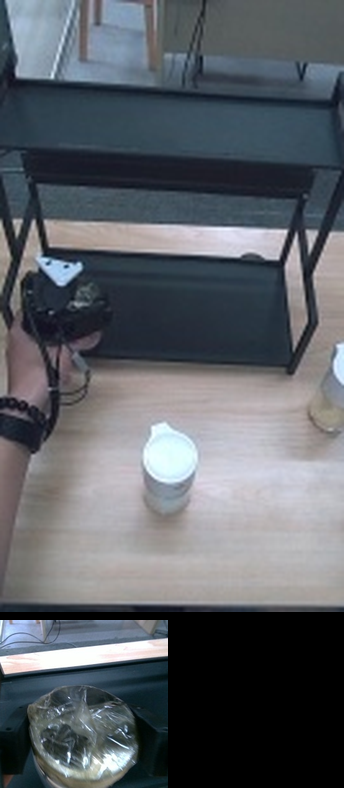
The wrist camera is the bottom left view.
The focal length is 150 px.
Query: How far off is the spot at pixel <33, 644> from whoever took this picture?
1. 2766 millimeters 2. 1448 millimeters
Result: 2
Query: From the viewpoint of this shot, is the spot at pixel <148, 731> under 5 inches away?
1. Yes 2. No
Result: 1
